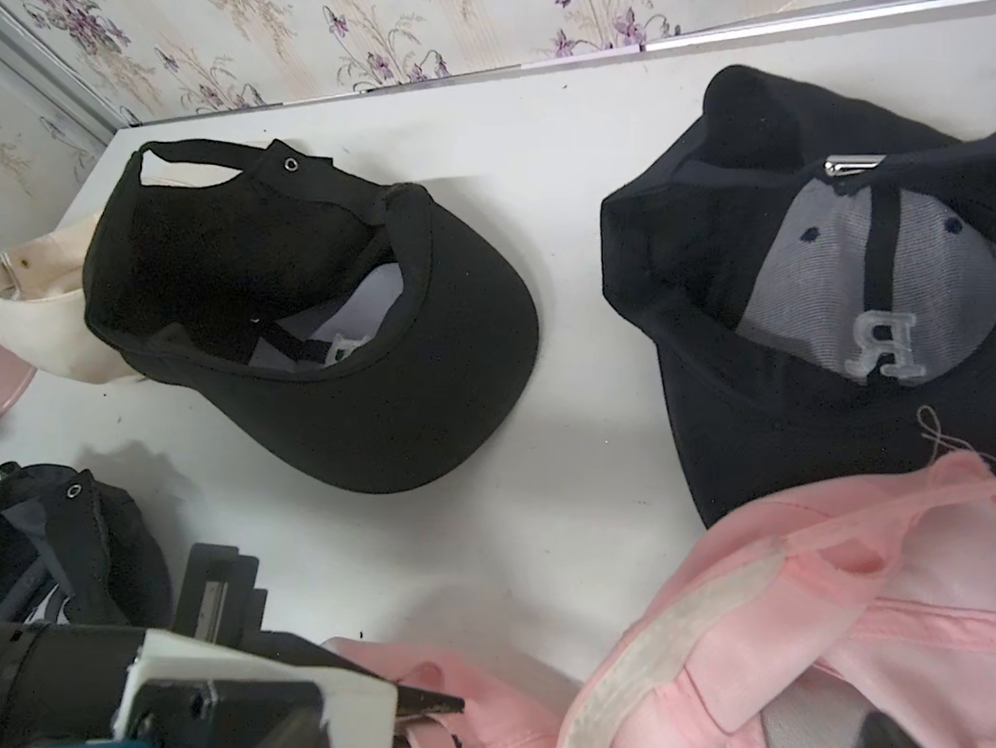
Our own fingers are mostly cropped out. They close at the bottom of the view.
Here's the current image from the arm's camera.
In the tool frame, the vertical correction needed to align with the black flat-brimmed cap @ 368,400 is 7.6 centimetres down.
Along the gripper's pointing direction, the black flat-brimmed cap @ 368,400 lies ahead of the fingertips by 24.5 centimetres.
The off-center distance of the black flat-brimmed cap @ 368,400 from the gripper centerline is 11.6 centimetres left.
